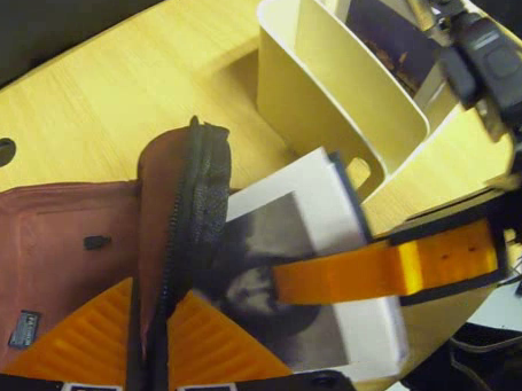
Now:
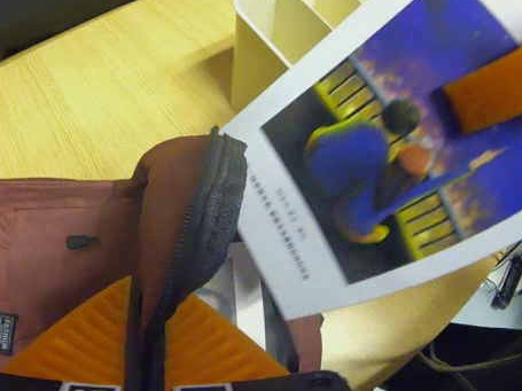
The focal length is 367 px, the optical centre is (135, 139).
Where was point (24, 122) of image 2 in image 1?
[54, 132]
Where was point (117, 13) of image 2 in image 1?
[139, 18]
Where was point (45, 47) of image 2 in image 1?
[69, 56]
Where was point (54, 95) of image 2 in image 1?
[82, 105]
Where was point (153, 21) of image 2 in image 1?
[175, 25]
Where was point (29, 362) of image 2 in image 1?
on the gripper
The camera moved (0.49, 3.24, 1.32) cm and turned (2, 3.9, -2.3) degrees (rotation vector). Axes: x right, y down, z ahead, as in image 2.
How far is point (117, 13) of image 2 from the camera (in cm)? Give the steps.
In image 1: (139, 18)
Lens distortion: too large to triangulate
Estimated depth ≈ 64.8 cm
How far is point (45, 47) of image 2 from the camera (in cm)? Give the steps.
In image 1: (69, 56)
Lens distortion: too large to triangulate
Estimated depth ≈ 62.1 cm
